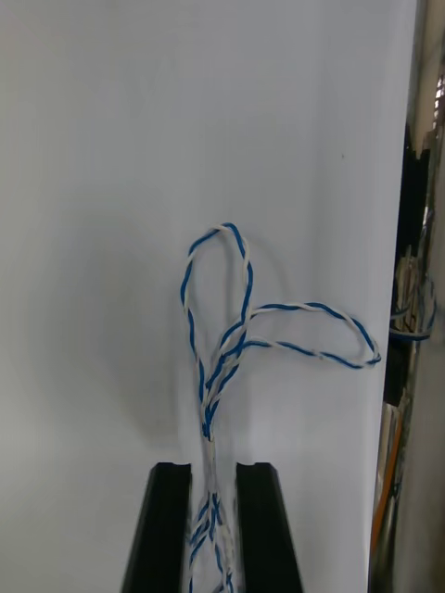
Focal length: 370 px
- the spot at (x=362, y=579) observed depth: 5.3 inches.
- the spot at (x=247, y=339) camera range: 4.2 inches.
- the spot at (x=232, y=404) depth: 4.4 inches.
- closer to viewer the spot at (x=287, y=74) vs the spot at (x=294, y=510): The spot at (x=287, y=74).
- the spot at (x=200, y=385) depth value: 4.3 inches.
- distance camera to the spot at (x=64, y=170): 3.6 inches.
- distance the spot at (x=362, y=579) to the spot at (x=64, y=170): 6.7 inches.
